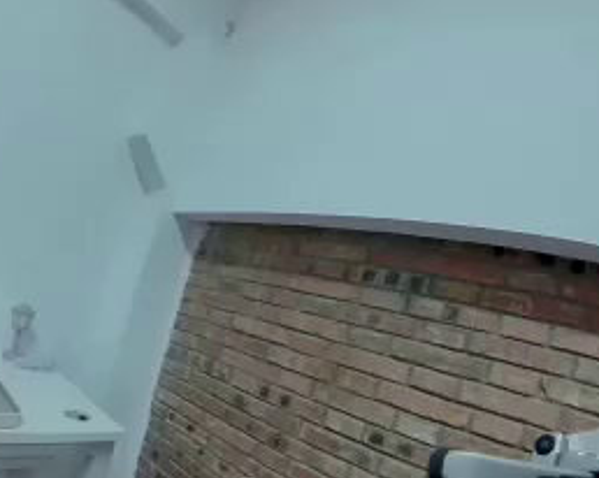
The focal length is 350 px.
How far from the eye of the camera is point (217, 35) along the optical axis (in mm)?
1484

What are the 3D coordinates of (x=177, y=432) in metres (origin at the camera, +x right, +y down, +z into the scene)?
(-0.424, 0.663, 1.039)

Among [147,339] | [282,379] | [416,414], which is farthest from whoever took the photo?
[147,339]

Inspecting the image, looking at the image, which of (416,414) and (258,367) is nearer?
(416,414)

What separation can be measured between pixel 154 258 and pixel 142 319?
0.223 meters

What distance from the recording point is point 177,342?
3.947ft

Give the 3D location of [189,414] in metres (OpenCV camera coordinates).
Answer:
(-0.374, 0.587, 1.044)

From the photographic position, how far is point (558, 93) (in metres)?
0.733

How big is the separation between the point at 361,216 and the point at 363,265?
161mm

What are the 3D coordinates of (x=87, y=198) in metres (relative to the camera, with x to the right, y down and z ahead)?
(-0.723, -0.169, 1.108)

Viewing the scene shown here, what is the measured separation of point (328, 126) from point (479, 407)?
32.59 inches

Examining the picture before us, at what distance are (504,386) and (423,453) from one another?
239mm

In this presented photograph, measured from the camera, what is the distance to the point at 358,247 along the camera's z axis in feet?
3.261

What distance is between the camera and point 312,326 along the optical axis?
3.158 ft

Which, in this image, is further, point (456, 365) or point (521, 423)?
point (456, 365)

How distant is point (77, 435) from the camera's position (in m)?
0.558

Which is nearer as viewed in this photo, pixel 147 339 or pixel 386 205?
pixel 386 205

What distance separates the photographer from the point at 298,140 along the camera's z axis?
106.4 cm

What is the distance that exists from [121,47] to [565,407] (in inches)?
66.97

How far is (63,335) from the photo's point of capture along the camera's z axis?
40.22 inches

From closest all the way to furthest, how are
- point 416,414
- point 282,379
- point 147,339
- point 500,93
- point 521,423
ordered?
point 521,423
point 416,414
point 500,93
point 282,379
point 147,339

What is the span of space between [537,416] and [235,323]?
2.886 ft

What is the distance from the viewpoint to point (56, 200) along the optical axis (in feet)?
3.348
